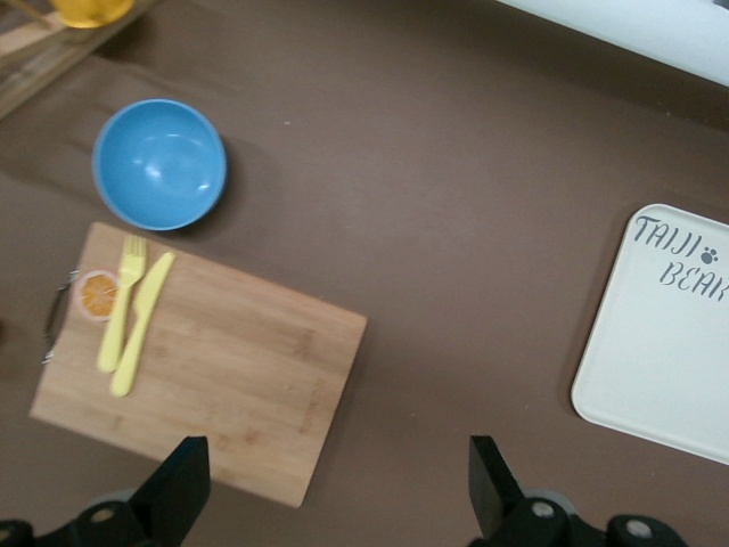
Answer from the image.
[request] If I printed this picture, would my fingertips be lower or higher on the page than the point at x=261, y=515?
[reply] higher
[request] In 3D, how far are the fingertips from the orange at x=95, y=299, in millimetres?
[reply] 446mm
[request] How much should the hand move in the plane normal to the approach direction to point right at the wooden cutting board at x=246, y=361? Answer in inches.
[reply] left by 5.1in, then down by 2.4in
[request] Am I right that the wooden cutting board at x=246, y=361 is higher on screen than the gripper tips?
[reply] yes
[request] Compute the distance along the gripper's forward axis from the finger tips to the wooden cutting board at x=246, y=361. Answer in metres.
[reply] 0.333m
